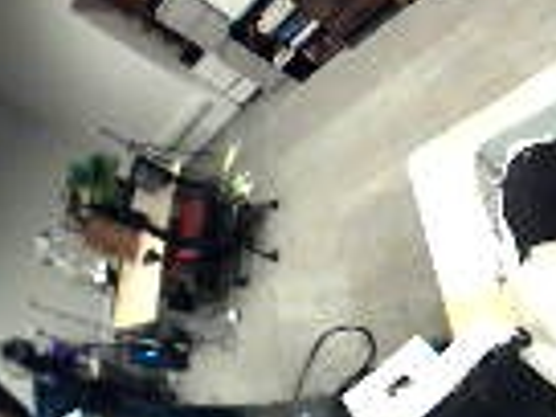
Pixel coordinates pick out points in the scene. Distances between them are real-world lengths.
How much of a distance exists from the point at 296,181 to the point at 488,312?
1.896 m

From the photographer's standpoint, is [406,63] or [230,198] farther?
[230,198]

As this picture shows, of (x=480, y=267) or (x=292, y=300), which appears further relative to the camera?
(x=292, y=300)

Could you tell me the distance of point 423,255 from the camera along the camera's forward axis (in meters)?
1.278

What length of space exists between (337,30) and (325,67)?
1.205ft

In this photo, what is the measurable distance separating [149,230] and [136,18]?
217.0 cm

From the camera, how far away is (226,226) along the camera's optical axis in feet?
9.092

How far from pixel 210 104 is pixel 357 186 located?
2.271m

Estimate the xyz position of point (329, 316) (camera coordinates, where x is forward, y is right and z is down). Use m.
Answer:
(1.673, 0.242, 0.582)

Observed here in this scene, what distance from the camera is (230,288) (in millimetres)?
2603

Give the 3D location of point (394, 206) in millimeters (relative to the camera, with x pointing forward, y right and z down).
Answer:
(1467, 558, 9)

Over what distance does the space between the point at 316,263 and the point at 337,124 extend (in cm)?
91.2

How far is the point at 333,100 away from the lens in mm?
2155

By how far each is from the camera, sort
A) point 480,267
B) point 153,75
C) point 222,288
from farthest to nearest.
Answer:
point 153,75, point 222,288, point 480,267

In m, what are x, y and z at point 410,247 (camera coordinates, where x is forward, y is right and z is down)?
(1.340, 0.576, 0.200)

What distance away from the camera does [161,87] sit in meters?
3.167

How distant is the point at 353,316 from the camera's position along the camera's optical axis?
5.033 feet

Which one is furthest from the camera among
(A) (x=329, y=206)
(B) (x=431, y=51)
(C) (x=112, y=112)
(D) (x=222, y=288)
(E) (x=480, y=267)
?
(C) (x=112, y=112)

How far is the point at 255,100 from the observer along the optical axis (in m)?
3.371

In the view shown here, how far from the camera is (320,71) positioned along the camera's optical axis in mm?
2424

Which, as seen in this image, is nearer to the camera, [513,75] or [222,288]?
[513,75]

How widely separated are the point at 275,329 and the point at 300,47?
2.094 m

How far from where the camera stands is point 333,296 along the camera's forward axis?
5.528 ft
